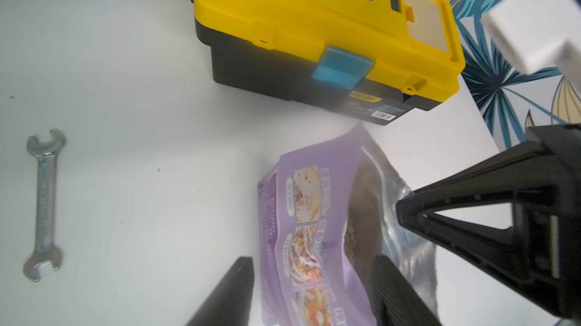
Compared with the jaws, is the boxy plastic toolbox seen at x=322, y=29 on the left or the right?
right

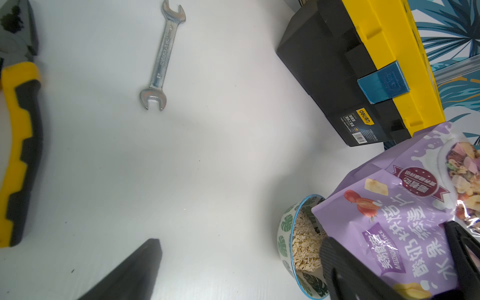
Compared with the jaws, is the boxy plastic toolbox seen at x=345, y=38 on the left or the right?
right

